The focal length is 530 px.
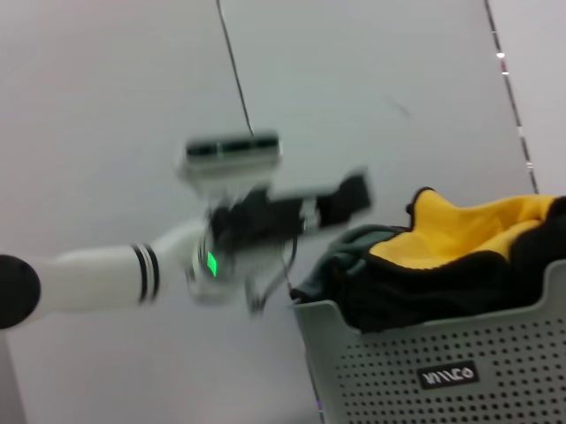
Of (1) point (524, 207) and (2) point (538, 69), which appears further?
(2) point (538, 69)

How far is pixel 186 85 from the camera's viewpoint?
2.478 feet

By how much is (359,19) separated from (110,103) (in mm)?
375

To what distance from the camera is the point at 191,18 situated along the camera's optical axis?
2.498 ft

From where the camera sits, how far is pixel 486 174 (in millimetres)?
787

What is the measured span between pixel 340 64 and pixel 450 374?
463mm

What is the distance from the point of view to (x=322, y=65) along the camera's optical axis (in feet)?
2.551

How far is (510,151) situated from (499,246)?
0.341 metres

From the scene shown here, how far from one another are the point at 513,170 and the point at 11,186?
703 millimetres

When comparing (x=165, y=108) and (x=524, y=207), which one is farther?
(x=165, y=108)

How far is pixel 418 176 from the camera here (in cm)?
77.9

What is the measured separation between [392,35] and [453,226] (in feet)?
1.061

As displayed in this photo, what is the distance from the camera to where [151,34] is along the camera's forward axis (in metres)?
0.753

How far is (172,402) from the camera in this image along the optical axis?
29.20 inches

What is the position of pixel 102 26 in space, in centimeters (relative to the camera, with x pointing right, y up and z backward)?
(-25.7, 25.8, -74.3)

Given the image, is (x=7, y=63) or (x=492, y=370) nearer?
(x=492, y=370)

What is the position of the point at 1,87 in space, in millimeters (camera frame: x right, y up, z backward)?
(-383, 169, -721)

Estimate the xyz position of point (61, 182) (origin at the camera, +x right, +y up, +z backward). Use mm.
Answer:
(-307, 42, -728)

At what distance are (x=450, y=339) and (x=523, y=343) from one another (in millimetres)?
63

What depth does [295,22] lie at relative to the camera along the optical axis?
778mm

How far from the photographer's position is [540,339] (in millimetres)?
480
